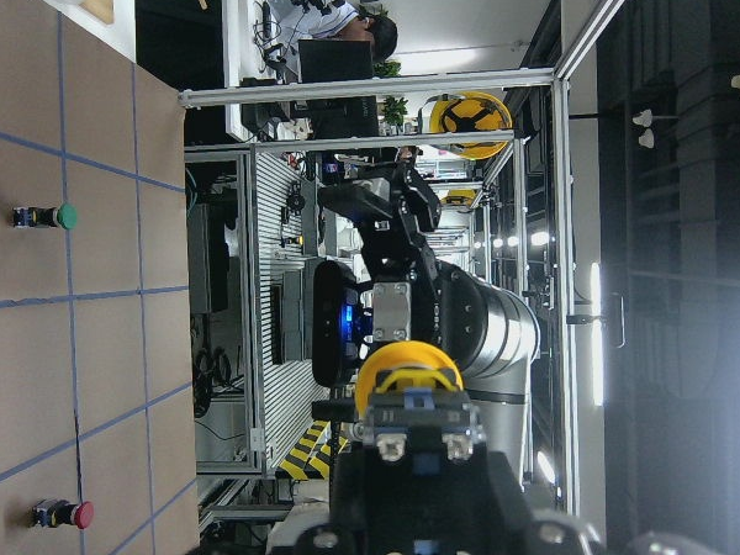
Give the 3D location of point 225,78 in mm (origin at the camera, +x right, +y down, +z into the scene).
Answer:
(-514, -707, 2039)

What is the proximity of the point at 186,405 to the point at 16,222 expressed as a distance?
0.694 meters

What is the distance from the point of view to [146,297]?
4.006ft

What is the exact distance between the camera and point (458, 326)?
1.049 feet

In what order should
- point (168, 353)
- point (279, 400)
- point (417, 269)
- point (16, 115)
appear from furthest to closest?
point (279, 400) → point (168, 353) → point (16, 115) → point (417, 269)

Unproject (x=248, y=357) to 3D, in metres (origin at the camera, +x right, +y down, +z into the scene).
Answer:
(-0.432, 0.284, 2.040)

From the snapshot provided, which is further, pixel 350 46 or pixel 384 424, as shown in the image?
pixel 350 46

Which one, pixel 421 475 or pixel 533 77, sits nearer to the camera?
pixel 421 475

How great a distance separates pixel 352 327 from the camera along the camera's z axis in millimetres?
364

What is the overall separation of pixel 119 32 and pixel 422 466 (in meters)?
1.392

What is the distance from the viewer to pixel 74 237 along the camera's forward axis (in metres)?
0.982

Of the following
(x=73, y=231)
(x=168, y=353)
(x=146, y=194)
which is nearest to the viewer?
(x=73, y=231)

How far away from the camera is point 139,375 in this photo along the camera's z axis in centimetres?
118.6

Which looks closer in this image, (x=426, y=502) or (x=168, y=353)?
(x=426, y=502)

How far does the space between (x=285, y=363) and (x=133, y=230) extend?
4.095 ft

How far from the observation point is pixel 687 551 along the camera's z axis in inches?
4.03

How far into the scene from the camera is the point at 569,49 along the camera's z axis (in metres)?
1.203

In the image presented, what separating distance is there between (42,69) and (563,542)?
104.8 centimetres

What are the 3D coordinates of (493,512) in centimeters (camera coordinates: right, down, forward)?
(2.8, 5.4, 13.0)

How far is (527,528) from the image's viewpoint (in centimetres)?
11.5

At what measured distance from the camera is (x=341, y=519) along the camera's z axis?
12.1cm

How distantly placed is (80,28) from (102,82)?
9.8 cm

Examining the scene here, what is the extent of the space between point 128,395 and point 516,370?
935 mm
